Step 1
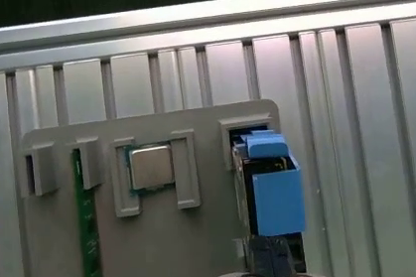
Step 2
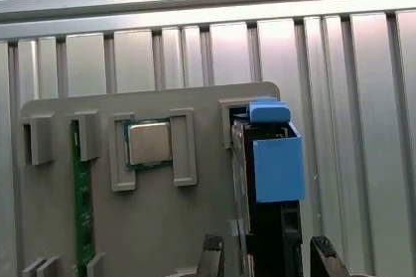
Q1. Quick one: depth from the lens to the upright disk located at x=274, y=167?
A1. 16.3 cm

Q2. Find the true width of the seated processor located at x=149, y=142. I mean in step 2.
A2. 3.2 cm

